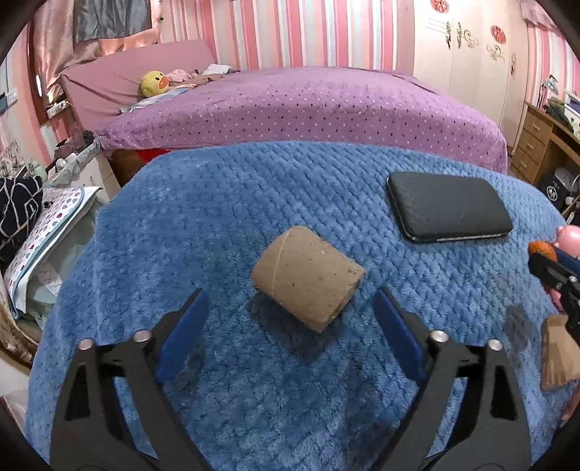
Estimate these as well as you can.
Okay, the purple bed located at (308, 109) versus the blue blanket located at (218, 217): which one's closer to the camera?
The blue blanket
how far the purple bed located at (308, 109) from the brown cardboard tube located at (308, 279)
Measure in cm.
73.6 centimeters
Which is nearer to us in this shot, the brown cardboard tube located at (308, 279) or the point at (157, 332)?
The point at (157, 332)
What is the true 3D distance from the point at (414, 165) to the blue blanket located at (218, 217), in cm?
22.5 centimeters
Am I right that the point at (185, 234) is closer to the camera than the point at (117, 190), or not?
Yes
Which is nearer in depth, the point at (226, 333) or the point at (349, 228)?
The point at (226, 333)
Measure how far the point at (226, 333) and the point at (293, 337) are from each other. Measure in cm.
4.2 centimeters
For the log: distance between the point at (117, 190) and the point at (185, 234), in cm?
131.9 centimeters
